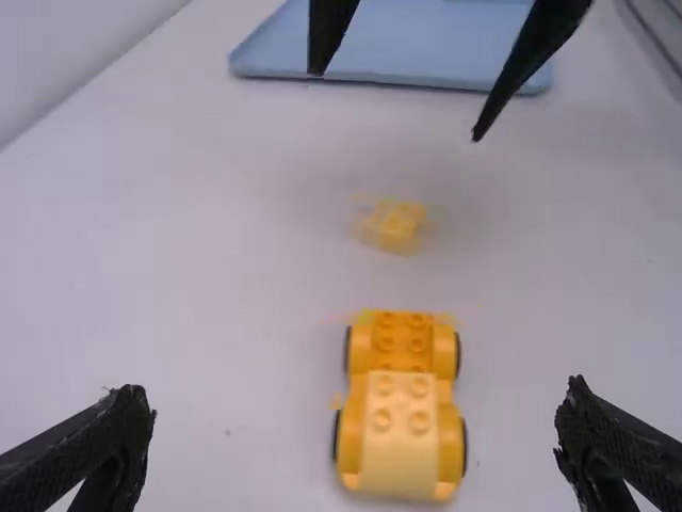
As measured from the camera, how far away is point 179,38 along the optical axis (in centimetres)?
59.4

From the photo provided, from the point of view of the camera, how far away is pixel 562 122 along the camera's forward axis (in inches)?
15.75

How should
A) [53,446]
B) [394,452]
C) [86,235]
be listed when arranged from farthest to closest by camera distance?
[86,235] > [394,452] > [53,446]

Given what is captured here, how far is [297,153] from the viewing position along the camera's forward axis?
1.268 ft

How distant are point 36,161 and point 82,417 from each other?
43.7cm

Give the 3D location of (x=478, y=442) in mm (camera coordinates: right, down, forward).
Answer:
(65, 93, 210)

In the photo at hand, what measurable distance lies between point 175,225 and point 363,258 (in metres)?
0.155

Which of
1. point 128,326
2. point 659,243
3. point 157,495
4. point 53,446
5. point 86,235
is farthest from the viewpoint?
point 86,235

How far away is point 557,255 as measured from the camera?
0.289 m

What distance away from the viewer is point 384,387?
19.0 cm

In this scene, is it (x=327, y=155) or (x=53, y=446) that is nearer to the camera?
(x=53, y=446)

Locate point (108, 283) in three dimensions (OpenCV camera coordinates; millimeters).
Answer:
(-172, 16, 294)

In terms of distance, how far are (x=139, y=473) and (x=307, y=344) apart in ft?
0.538

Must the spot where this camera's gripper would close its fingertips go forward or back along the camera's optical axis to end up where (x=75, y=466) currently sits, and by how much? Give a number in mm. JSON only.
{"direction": "back", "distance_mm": 25}

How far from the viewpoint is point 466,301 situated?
26.8 cm

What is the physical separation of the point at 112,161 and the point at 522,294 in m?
0.381

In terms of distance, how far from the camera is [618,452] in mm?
74

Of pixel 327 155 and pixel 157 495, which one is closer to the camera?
pixel 157 495

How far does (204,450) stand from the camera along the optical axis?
0.214m

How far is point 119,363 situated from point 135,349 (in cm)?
1.2

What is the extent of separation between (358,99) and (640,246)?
0.300 meters

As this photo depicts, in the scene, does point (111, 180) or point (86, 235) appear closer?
point (86, 235)

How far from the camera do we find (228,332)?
0.858 ft

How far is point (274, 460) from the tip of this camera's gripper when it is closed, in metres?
0.139

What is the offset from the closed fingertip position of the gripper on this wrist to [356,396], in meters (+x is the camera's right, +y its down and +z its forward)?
(0.003, 0.033, 0.110)

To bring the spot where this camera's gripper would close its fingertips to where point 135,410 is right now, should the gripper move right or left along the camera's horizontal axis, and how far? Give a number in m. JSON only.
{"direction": "left", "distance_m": 0.047}

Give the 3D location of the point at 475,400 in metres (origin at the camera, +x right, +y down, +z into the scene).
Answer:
(0.068, 0.076, 0.225)
